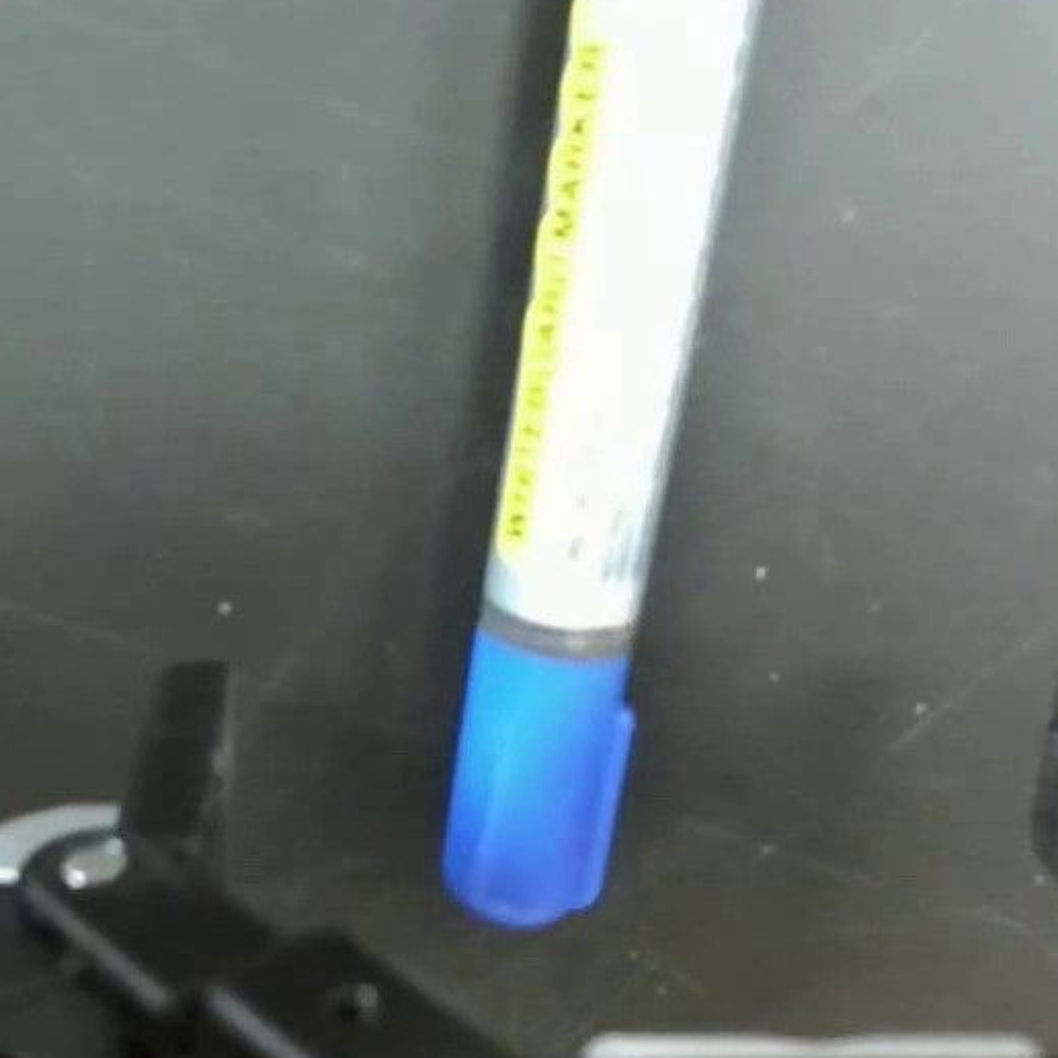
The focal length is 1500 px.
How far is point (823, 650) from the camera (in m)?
0.188
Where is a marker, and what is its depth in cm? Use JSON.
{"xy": [626, 259], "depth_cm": 15.1}
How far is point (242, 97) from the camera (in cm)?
16.2
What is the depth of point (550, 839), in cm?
17.3
